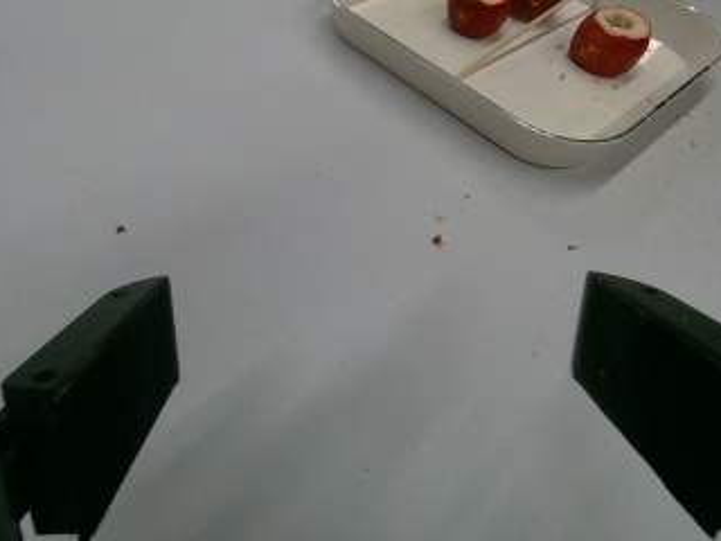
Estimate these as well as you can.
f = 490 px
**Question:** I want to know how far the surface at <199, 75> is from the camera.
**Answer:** About 19.8 centimeters

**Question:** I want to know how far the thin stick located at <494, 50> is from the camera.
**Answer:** About 23.3 centimeters

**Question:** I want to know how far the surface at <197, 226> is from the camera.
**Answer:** About 15.3 centimeters

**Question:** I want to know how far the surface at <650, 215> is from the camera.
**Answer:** About 18.6 centimeters

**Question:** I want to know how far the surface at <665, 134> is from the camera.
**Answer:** About 21.7 centimeters

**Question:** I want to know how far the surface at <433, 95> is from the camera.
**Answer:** About 20.2 centimeters

